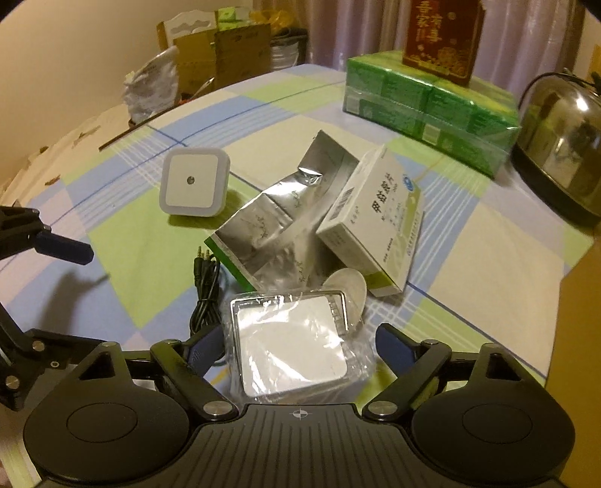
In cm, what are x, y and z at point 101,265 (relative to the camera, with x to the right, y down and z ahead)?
(-18.4, 0.5, 21.5)

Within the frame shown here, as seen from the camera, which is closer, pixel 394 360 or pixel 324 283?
pixel 394 360

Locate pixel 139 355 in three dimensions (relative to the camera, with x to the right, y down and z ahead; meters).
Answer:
(-0.053, 0.031, 0.078)

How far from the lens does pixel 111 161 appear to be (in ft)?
1.06

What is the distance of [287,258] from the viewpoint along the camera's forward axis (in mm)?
187

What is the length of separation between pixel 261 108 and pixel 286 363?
40.7cm

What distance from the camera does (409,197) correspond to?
23.0cm

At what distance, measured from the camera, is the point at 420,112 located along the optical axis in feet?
1.06

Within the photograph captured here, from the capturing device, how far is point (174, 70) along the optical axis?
0.85m

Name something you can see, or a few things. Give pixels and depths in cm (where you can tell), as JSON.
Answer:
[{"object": "white square night light", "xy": [191, 184], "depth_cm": 23.2}, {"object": "white-green medicine box", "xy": [375, 222], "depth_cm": 18.8}, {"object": "silver foil pouch", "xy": [271, 233], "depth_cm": 18.5}, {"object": "coiled black audio cable", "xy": [204, 285]}, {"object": "small white round lid", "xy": [349, 289]}]

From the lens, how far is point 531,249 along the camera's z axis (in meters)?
0.24

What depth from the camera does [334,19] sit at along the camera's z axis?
41.95 inches

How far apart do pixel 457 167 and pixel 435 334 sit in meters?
0.25

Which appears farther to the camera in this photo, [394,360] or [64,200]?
[64,200]

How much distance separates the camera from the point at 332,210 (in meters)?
0.19

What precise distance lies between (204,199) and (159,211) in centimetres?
6.5

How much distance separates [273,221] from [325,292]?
5.9 centimetres

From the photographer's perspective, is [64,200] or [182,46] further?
[182,46]
